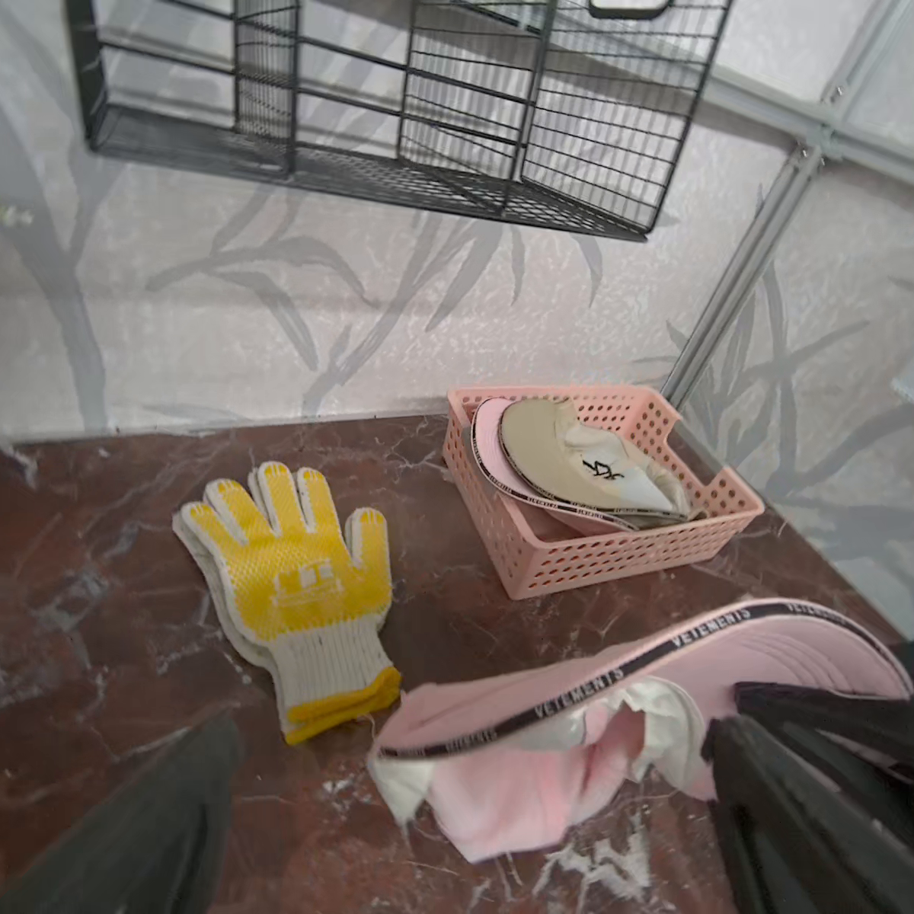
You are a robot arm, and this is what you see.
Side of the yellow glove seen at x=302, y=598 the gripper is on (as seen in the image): right
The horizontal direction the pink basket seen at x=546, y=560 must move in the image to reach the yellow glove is left.
